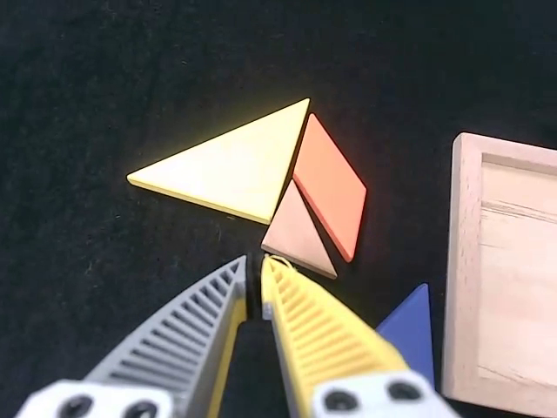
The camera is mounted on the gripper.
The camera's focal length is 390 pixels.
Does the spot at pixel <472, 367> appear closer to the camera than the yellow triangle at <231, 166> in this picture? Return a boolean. true
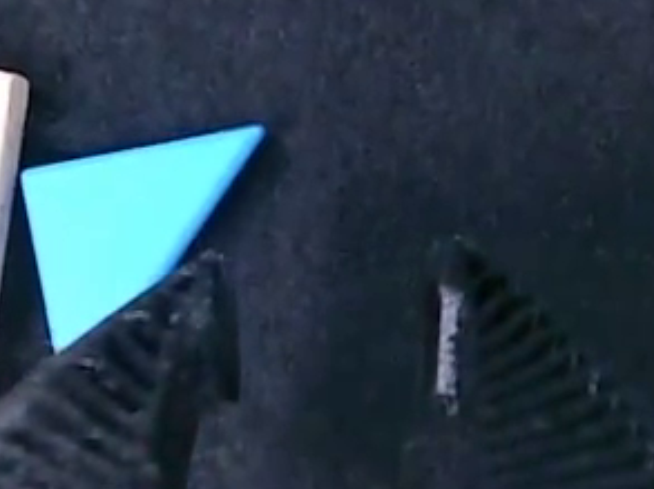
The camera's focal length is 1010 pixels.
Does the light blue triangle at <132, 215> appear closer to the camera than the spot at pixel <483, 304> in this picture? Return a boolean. false
